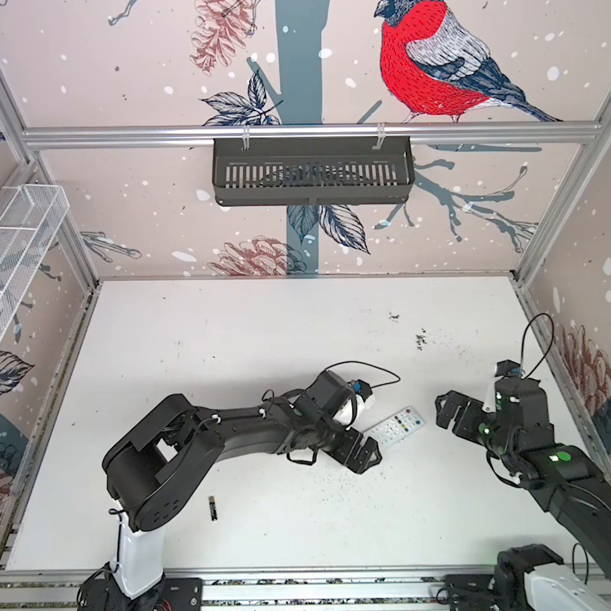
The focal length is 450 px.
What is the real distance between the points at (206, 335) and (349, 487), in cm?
50.3
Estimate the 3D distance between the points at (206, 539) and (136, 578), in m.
0.218
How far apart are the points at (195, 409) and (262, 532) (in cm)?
40.2
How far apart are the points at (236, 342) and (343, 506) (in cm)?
45.2
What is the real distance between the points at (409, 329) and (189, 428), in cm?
73.7
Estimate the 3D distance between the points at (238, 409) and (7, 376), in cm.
61.0
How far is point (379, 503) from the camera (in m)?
0.858
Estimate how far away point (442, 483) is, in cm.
90.0
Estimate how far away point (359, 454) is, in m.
0.802
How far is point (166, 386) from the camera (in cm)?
105.4
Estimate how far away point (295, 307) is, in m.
1.194
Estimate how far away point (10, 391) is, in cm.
95.3
